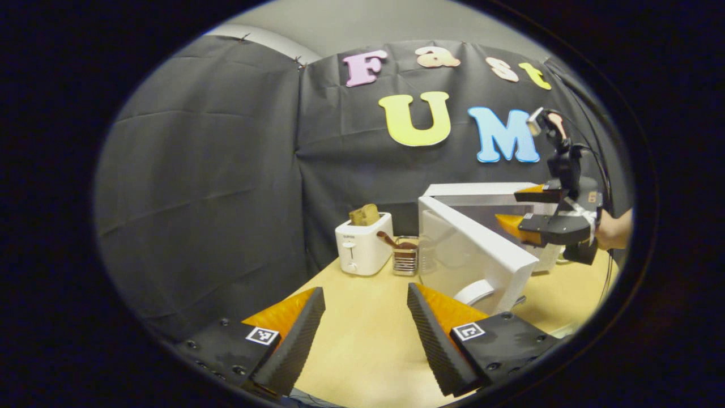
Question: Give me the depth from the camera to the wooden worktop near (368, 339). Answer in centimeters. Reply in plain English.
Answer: The wooden worktop near (368, 339) lies at roughly 27.6 cm from the camera.

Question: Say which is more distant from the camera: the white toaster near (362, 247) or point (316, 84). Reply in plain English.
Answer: Checking the white toaster near (362, 247) against point (316, 84), the farther from the camera turns out to be point (316, 84).

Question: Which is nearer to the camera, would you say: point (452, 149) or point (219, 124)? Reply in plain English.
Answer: Measured from the camera, the closer of point (452, 149) and point (219, 124) is point (219, 124).

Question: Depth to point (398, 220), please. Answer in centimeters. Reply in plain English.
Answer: From the look of it, point (398, 220) is 87.4 cm from the camera.

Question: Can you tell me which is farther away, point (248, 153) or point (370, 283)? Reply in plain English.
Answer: Of point (248, 153) and point (370, 283), the more distant from the viewpoint is point (248, 153).

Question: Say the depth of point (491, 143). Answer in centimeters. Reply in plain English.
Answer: Point (491, 143) sits 66.0 cm from the camera.

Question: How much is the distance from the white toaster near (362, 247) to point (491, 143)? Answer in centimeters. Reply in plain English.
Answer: In the real scene, the white toaster near (362, 247) and point (491, 143) are separated by 80.4 cm, point to point.

